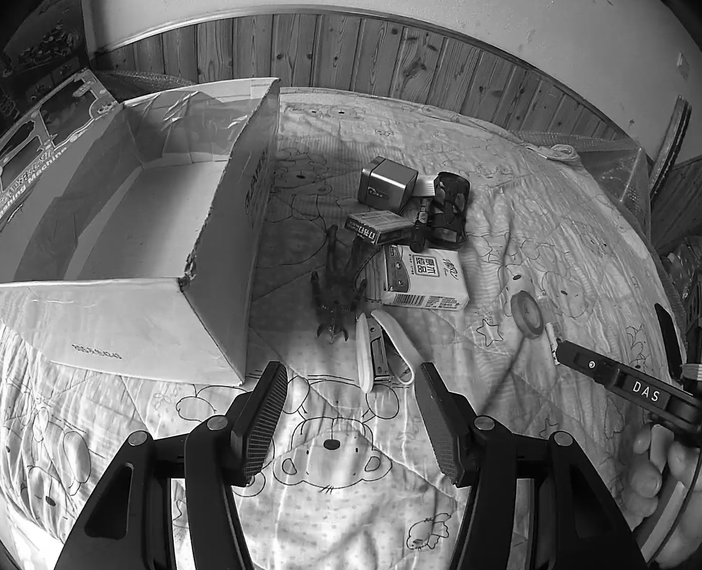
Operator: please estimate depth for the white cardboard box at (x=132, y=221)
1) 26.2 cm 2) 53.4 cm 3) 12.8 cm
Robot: 1)
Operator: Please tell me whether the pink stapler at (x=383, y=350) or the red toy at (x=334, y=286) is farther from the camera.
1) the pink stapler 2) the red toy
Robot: 2)
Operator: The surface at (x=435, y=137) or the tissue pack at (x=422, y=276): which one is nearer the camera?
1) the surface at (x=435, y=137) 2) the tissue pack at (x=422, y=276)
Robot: 2)
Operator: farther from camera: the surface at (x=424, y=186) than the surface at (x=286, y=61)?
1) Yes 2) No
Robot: 2)
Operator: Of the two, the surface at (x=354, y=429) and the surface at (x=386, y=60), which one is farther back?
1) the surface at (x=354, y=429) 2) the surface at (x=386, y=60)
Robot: 2)
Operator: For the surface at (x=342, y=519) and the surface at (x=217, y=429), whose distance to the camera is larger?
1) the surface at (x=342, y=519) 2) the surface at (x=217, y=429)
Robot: 1)
